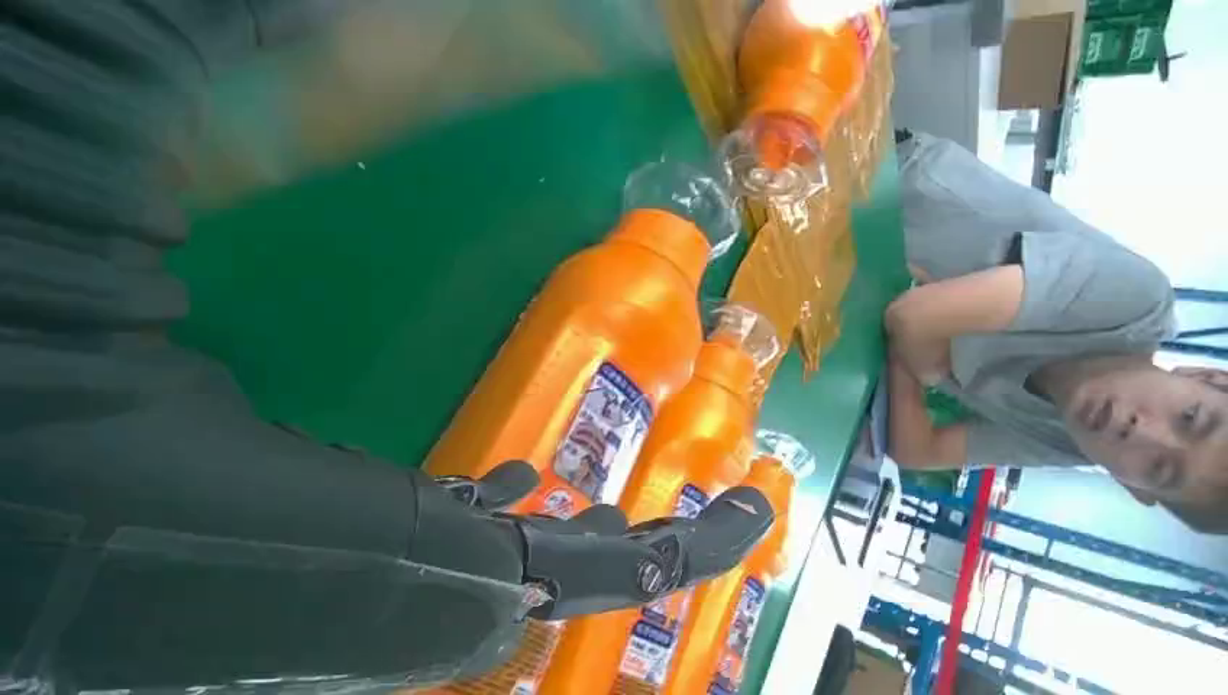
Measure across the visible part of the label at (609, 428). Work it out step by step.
Actual span: about 5.0 cm
Opposite edges: (579, 492), (632, 380)
Span in the image = sqrt((632 - 579)^2 + (492 - 380)^2) = 124 px
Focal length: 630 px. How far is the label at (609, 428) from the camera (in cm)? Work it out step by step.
Depth = focal length * actual span / span in the image = 630 * 5.0 / 124 = 25.4 cm
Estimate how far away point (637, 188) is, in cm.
31.7
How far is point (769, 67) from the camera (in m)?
0.38
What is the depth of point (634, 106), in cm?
33.7
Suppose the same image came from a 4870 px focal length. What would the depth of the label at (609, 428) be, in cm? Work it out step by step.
Depth = focal length * actual span / span in the image = 4870 * 5.0 / 124 = 196.4 cm
